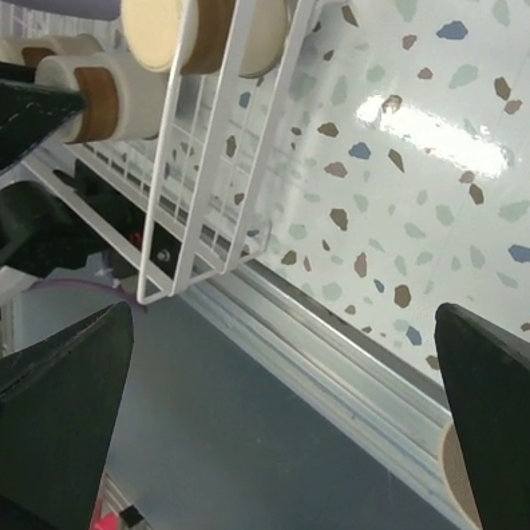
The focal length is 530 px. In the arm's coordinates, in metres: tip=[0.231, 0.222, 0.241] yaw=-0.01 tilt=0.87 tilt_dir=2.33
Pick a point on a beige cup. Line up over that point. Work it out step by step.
Beige cup: pixel (123, 94)
Spot straight below the gripper: (528, 198)
Gap right in the image ≈ -0.286 m
Gap up in the image ≈ 0.062 m
Image right, in the arm's axes = (cos(yaw), sin(yaw)) = (cos(-0.01), sin(-0.01)) = (1.000, -0.010)
Image up, in the arm's axes = (-sin(yaw), cos(yaw)) = (0.010, 1.000)
Move = gap right × image right + gap up × image up = -0.286 × (1.000, -0.010) + 0.062 × (0.010, 1.000) = (-0.285, 0.065) m
New position = tip + move = (0.231, 0.222) + (-0.285, 0.065) = (-0.054, 0.287) m
Length of the move = √((-0.285)² + 0.065²) = 0.292 m
Lined up before moving (within 0.02 m)? 0.292 ≥ 0.02, so no
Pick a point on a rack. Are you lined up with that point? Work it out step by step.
Rack: pixel (206, 141)
Spot straight below the gripper: (528, 198)
Gap right in the image ≈ -0.167 m
Gap up in the image ≈ 0.032 m
Image right, in the arm's axes = (cos(yaw), sin(yaw)) = (cos(-0.01), sin(-0.01)) = (1.000, -0.010)
Image up, in the arm's axes = (-sin(yaw), cos(yaw)) = (0.010, 1.000)
Move = gap right × image right + gap up × image up = -0.167 × (1.000, -0.010) + 0.032 × (0.010, 1.000) = (-0.167, 0.034) m
New position = tip + move = (0.231, 0.222) + (-0.167, 0.034) = (0.064, 0.256) m
Length of the move = √((-0.167)² + 0.034²) = 0.170 m
Lined up (within 0.02 m)? 0.170 ≥ 0.02, so no
